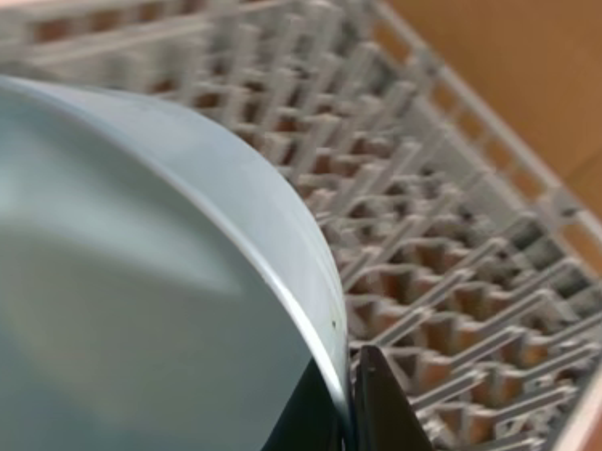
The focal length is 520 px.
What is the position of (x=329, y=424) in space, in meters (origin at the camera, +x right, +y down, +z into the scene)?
(0.004, 0.026, 0.068)

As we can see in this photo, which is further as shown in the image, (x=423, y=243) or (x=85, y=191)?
(x=423, y=243)

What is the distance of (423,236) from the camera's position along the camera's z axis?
0.486 m

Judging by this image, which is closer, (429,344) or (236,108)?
(429,344)

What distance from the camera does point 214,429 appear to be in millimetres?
142

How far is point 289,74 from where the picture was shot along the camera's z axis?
51.6 centimetres

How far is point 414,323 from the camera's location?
0.432 m

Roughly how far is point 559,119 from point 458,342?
263 mm

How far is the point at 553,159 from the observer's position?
0.540 m

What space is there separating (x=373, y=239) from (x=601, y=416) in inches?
10.67

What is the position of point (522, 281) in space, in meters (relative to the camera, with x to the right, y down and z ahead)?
(0.212, 0.054, 0.486)

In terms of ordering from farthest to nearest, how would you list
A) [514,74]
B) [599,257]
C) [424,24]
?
1. [424,24]
2. [514,74]
3. [599,257]

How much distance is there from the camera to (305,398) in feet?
0.244

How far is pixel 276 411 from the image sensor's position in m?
0.132

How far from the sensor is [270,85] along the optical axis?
511mm

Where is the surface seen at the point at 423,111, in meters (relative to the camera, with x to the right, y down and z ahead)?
(0.126, -0.118, 0.526)

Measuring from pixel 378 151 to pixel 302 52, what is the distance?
13.5 centimetres

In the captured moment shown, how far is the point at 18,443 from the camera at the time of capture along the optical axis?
0.474 feet

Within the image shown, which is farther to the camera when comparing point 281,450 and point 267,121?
point 267,121

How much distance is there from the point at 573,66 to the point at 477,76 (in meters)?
0.104

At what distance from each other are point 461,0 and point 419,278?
31.0 cm

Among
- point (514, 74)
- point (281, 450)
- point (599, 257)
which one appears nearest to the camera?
point (281, 450)

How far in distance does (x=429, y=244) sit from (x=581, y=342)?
0.164 meters
